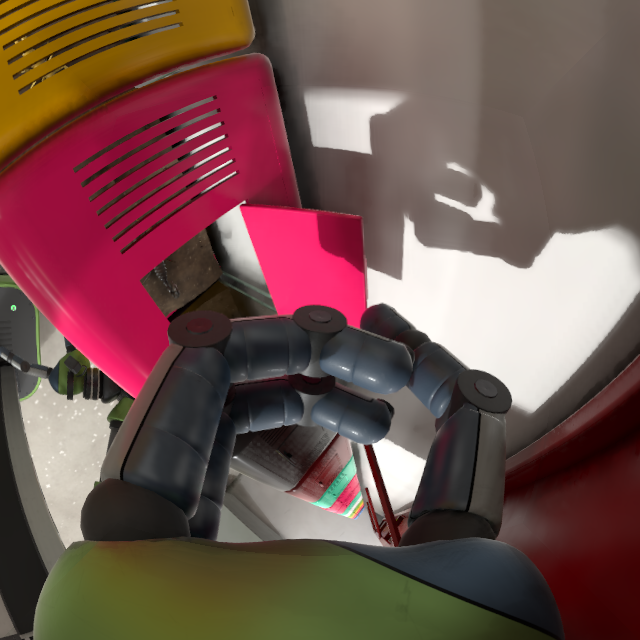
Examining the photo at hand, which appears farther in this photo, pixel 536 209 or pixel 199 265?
pixel 199 265

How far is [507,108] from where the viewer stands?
79 millimetres

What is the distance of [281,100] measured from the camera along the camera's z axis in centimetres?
14.0

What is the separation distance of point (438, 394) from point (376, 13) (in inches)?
5.97

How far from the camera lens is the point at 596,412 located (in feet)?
0.357

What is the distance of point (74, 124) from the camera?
6.3 centimetres

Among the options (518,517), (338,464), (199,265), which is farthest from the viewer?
(338,464)

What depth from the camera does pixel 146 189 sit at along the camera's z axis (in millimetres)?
92

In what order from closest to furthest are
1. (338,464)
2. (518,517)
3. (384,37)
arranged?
(384,37) → (518,517) → (338,464)

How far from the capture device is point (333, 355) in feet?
0.265

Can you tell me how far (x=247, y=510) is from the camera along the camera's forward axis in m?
2.495

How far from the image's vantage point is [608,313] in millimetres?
101

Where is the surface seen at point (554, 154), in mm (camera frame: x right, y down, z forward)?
(91, -65, 79)

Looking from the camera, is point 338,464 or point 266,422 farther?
point 338,464

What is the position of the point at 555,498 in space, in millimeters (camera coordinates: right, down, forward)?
(165, 125, 138)

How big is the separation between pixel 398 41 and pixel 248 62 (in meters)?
0.066

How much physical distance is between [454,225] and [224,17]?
14.6 cm

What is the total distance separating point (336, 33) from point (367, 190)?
8.8cm

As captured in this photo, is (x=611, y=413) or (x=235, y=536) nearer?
(x=611, y=413)

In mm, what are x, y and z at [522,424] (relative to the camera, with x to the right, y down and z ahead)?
(173, 89, 205)

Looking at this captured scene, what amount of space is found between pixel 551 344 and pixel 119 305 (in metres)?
0.221

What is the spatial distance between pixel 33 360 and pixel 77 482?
109.8 centimetres

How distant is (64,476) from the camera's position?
1150mm
